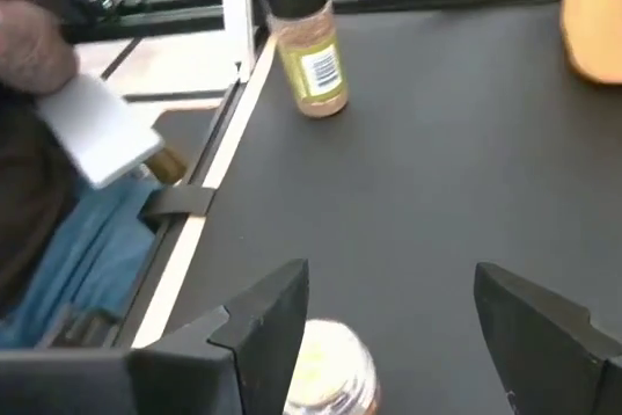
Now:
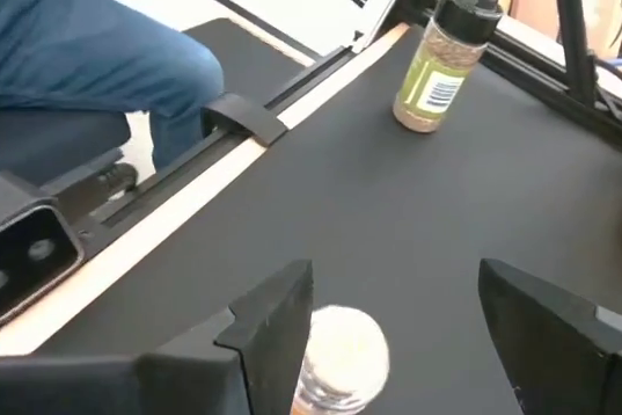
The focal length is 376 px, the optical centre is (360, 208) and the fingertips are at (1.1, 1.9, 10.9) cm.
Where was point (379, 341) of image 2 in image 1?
[355, 349]
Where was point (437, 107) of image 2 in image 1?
[330, 83]
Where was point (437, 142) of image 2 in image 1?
[356, 112]
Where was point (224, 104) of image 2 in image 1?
[154, 206]
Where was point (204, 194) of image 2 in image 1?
[174, 287]
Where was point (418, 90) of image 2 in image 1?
[305, 81]
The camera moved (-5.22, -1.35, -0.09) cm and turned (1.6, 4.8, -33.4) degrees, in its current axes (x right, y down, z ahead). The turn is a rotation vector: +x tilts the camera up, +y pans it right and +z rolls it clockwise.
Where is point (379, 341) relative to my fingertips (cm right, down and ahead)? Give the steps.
Same point in image 1: (355, 349)
Lens distortion: small
Without the rotation = (355, 349) rotated by (-1.6, -4.8, 33.4) degrees = (243, 327)
Shift in x = 243 - 379 = -136 px
Pixels from centre = 243 - 360 = -117 px
Depth = (focal length * move right - pixels from centre * move ahead) / shift = (376 * (-5.22) - (-117) * (-0.09)) / (-136) = (-1962.72 - 10.53) / (-136) = -1973.25 / (-136) = 14.5 cm
Right of the camera = (x - centre x) * depth / focal length = (379 - 360) * 14.5 / 376 = 0.7 cm
Down from the camera = (y - centre y) * depth / focal length = (341 - 208) * 14.5 / 376 = 5.1 cm
Offset = (right, down, depth) - fingertips = (0.7, 5.1, 14.5) - (1.1, 1.9, 10.9) = (-0.4, 3.2, 3.6) cm
Between the fingers? no
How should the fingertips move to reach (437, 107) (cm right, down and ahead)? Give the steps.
Same point in image 1: (330, 83)
Lens distortion: small
Without the rotation = (330, 83) rotated by (-1.6, -4.8, 33.4) degrees = (371, 89)
Shift in x = 371 - 437 = -66 px
Pixels from centre = 371 - 360 = 11 px
Depth = (focal length * move right - pixels from centre * move ahead) / shift = (376 * (-5.22) - 11 * (-0.09)) / (-66) = (-1962.72 - (-0.99)) / (-66) = -1961.73 / (-66) = 29.7 cm
Right of the camera = (x - centre x) * depth / focal length = (437 - 360) * 29.7 / 376 = 6.1 cm
Down from the camera = (y - centre y) * depth / focal length = (107 - 208) * 29.7 / 376 = -8.0 cm
Offset = (right, down, depth) - fingertips = (6.1, -8.0, 29.7) - (1.1, 1.9, 10.9) = (5.0, -9.9, 18.8) cm
Between the fingers? no
